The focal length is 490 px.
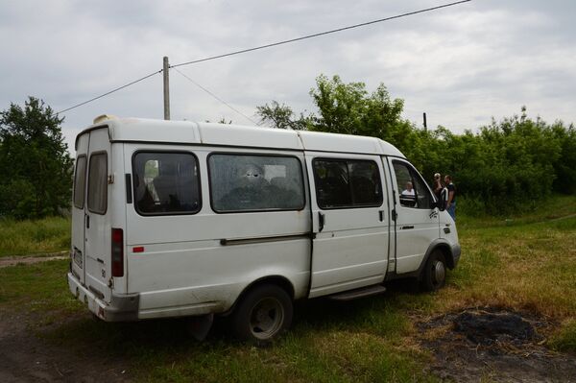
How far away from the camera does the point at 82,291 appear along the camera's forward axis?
5.04 metres

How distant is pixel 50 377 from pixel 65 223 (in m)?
16.0

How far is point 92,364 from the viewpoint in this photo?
4.79 m

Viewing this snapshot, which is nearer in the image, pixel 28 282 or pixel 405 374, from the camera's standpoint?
pixel 405 374

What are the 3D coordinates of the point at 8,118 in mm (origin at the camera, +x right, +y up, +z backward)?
(-26246, 6843, -46344)

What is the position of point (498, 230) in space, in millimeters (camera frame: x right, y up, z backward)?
(6270, -1171, -14703)

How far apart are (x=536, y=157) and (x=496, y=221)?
12.7 meters

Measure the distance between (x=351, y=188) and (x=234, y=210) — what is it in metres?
1.67

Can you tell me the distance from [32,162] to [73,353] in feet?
115

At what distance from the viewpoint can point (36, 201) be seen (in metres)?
27.3

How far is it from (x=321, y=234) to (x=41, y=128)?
48254 mm

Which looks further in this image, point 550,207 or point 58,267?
point 550,207

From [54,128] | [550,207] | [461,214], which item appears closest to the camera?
[461,214]

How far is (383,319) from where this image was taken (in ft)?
19.0

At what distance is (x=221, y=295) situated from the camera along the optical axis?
4.74 m

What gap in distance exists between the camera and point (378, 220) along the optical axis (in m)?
6.12

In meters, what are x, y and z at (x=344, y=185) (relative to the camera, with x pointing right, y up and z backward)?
(0.66, 0.07, -5.84)

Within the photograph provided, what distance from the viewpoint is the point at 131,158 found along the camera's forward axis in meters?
4.37

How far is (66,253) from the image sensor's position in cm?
1302

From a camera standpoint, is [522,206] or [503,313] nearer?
[503,313]

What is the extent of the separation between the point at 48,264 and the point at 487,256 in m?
9.03

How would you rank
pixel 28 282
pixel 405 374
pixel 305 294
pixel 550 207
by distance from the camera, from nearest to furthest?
pixel 405 374 → pixel 305 294 → pixel 28 282 → pixel 550 207

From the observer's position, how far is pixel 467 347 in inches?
193
